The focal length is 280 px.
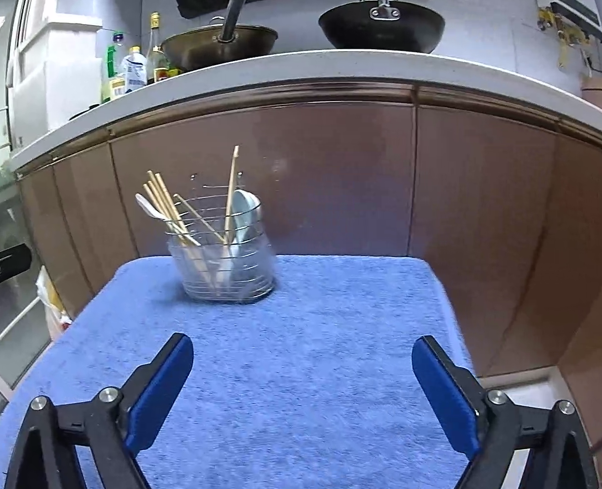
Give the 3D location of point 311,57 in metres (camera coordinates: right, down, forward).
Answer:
(0.015, -0.269, 0.338)

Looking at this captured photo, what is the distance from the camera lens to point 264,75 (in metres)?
0.360

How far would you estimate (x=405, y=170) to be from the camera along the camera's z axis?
406 millimetres

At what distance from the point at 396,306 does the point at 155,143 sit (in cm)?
47.9

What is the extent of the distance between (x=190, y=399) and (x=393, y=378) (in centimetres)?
21.0

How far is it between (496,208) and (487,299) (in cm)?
20.0

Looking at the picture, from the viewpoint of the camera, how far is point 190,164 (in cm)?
45.0

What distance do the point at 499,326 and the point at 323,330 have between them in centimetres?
47.0

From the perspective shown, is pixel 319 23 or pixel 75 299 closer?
pixel 319 23

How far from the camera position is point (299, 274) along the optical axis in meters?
0.438

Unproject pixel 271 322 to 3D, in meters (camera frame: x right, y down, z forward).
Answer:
(-0.038, 0.099, 0.346)

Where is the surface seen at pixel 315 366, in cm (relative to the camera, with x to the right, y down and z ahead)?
(1.5, 12.8, 27.8)

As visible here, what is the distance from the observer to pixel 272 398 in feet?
0.800

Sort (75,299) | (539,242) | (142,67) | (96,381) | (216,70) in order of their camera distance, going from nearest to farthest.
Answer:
(96,381) < (216,70) < (539,242) < (142,67) < (75,299)

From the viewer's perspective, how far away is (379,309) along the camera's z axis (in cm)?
35.1

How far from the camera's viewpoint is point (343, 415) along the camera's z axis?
0.221 meters

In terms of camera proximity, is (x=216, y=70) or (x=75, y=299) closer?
(x=216, y=70)

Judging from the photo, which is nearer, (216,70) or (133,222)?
(216,70)

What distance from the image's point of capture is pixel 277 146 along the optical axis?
1.372ft

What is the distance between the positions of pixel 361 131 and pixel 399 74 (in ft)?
0.353

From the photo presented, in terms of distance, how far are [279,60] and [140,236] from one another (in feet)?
1.462

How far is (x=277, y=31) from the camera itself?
771 mm

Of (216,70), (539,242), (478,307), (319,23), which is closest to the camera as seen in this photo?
(216,70)
